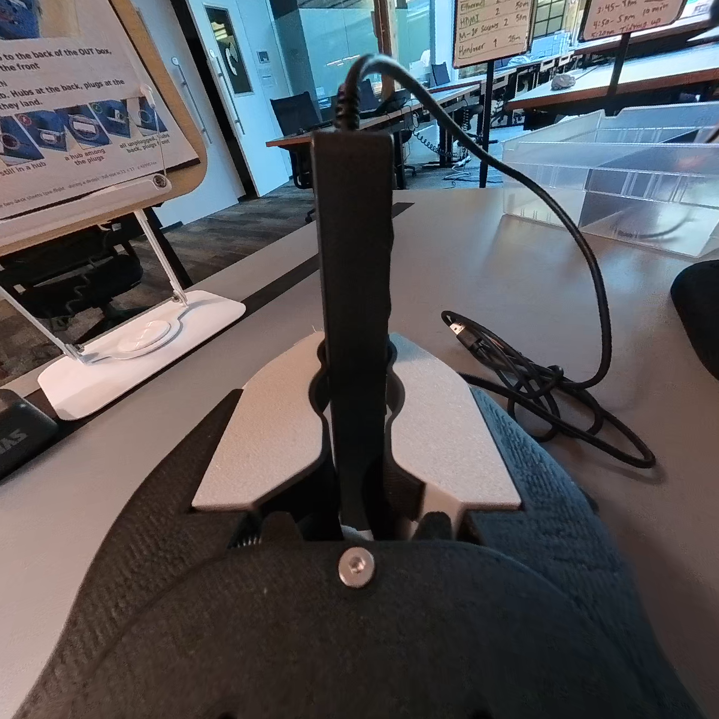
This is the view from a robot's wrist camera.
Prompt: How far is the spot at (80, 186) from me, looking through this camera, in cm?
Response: It's about 28.1 cm away.

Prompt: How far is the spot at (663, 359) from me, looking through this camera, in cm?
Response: It's about 22.8 cm away.

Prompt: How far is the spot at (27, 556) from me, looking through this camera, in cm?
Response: It's about 20.2 cm away.

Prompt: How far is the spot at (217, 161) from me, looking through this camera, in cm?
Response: It's about 419.6 cm away.

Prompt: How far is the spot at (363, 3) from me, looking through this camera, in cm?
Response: It's about 436.7 cm away.

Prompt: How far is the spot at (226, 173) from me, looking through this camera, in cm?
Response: It's about 433.0 cm away.

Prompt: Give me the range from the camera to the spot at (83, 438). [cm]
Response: About 27.8 cm from the camera.

